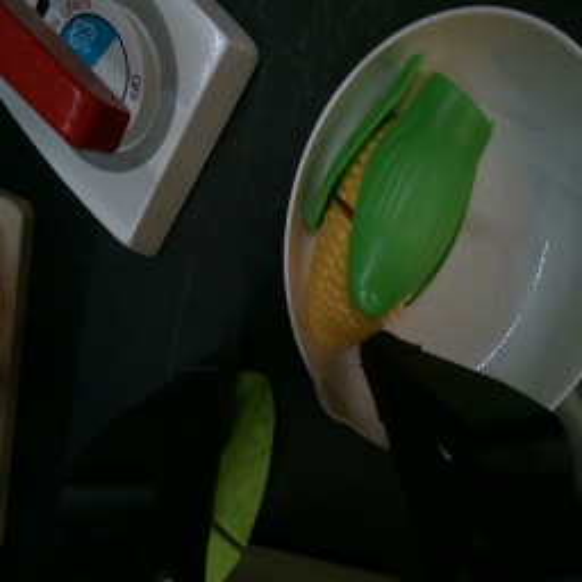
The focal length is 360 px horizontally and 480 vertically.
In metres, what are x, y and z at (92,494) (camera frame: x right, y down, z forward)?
(-0.039, 0.029, 0.069)

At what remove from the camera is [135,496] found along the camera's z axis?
6.9 centimetres

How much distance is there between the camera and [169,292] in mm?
159

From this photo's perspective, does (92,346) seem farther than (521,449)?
Yes

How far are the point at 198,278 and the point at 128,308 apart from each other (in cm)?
3.6

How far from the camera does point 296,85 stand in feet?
0.453

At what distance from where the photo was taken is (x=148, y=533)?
6.9 cm

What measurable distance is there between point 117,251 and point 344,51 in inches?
4.48

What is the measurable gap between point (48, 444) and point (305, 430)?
0.132 metres

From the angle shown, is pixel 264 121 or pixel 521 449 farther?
pixel 264 121

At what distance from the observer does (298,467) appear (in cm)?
17.1

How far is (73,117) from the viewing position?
0.263 ft

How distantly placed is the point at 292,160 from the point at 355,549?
0.145 m

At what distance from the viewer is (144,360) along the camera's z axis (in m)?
0.167

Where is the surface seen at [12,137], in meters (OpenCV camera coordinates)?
(-0.119, -0.050, 0.150)

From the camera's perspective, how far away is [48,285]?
0.163m

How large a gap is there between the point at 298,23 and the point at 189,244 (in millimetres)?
79

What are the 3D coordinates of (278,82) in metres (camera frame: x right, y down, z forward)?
(-0.005, -0.062, 0.138)

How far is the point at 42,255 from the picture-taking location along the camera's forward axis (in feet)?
0.525

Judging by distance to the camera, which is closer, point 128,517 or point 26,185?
point 128,517
